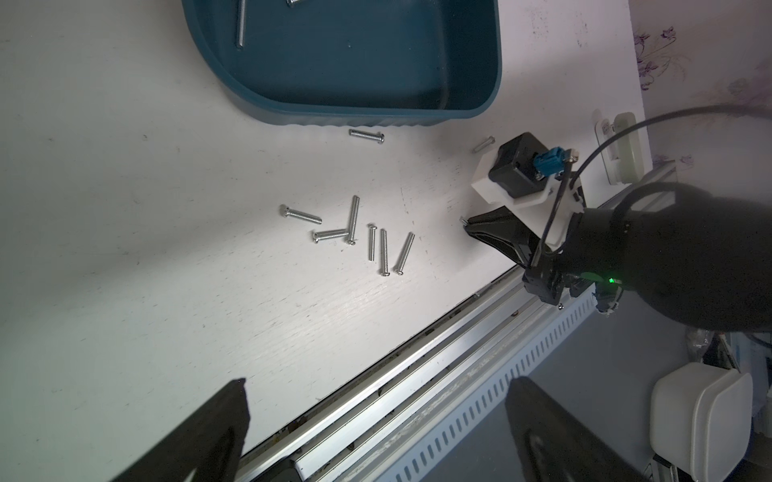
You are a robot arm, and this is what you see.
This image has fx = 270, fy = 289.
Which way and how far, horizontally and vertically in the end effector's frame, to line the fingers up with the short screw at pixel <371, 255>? left: 10 mm / down: 47 mm
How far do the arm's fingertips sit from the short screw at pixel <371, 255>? approx. 176 mm
